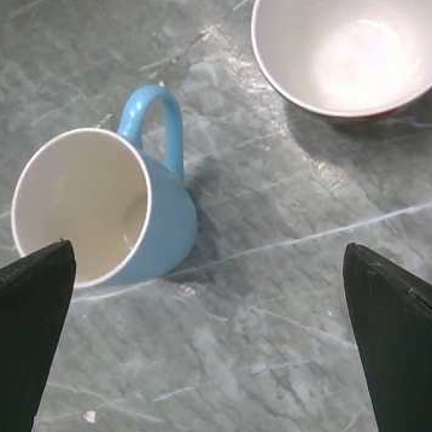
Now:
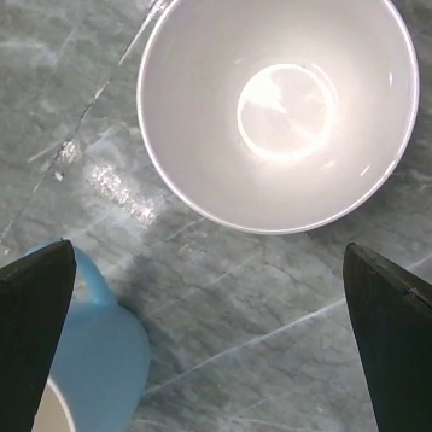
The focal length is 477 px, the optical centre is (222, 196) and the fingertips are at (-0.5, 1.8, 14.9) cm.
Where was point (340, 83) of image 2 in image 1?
[404, 40]
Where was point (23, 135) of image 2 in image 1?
[142, 49]
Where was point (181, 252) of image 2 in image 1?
[244, 159]
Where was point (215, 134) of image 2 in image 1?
[299, 67]
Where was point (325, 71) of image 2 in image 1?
[395, 31]
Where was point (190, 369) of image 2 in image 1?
[225, 258]
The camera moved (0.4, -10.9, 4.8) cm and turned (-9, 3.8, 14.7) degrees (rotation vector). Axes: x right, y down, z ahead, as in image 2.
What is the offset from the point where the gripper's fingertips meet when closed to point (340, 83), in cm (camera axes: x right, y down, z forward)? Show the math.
Same point in image 1: (404, 40)
Lens distortion: small
With the camera's turn undone = (404, 40) rotated by (9, -3.8, -14.7) degrees = (324, -84)
Shift in y = -84 - 83 = -167 px
Pixels from centre = -84 - 196 = -280 px
Depth = (focal length * move down - pixels from centre * move ahead) / shift = (477 * (-10.9) - (-280) * 4.8) / (-167) = (-5199.3 - (-1344)) / (-167) = -3855.3 / (-167) = 23.1 cm
Right of the camera = (x - centre x) * depth / focal length = (340 - 222) * 23.1 / 477 = 5.7 cm
Down from the camera = (y - centre y) * depth / focal length = (83 - 196) * 23.1 / 477 = -5.5 cm
Offset = (right, down, depth) - fingertips = (5.7, -5.5, 23.1) - (-0.5, 1.8, 14.9) = (6.2, -7.3, 8.2) cm
If I closed now, would that point be between the fingertips? no
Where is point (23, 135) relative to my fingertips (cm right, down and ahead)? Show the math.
Same point in image 1: (142, 49)
Lens distortion: small
With the camera's turn undone = (142, 49) rotated by (9, -3.8, -14.7) degrees = (56, -8)
Shift in y = -8 - 135 = -143 px
Pixels from centre = -8 - 196 = -204 px
Depth = (focal length * move down - pixels from centre * move ahead) / shift = (477 * (-10.9) - (-204) * 4.8) / (-143) = (-5199.3 - (-979.2)) / (-143) = -4220.1 / (-143) = 29.5 cm
Right of the camera = (x - centre x) * depth / focal length = (23 - 222) * 29.5 / 477 = -12.3 cm
Down from the camera = (y - centre y) * depth / focal length = (135 - 196) * 29.5 / 477 = -3.8 cm
Offset = (right, down, depth) - fingertips = (-12.3, -3.8, 29.5) - (-0.5, 1.8, 14.9) = (-11.8, -5.6, 14.6) cm
If I closed now, would that point be between the fingertips? no
